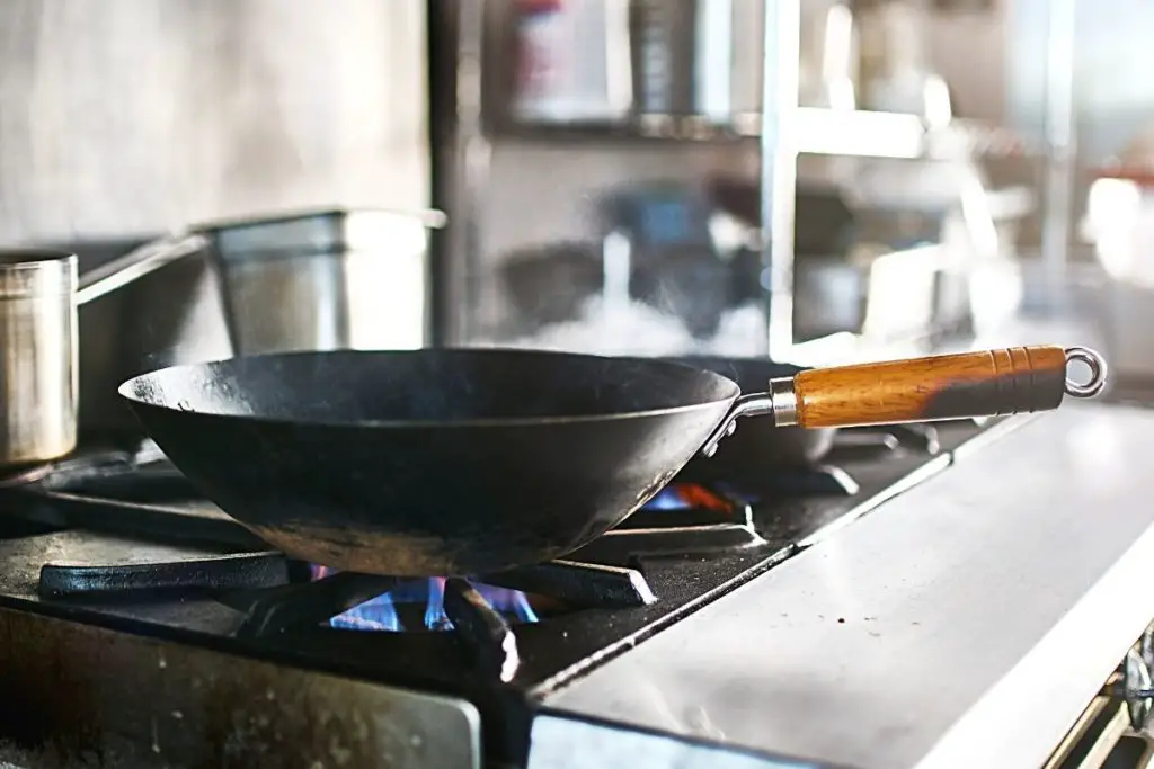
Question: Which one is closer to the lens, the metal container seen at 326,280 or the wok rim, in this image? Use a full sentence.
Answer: In the comparison between the metal container seen at 326,280 and the wok rim, the closer to the camera is the wok rim.

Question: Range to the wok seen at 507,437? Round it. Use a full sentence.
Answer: From the viewpoint of this photo, the wok seen at 507,437 is 1.1 meters away.

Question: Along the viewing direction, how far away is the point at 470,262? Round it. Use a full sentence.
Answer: The picture puts the point at 470,262 at a depth of 2.3 meters.

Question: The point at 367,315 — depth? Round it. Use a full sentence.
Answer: The z-distance from the camera to the point at 367,315 is 1.8 meters.

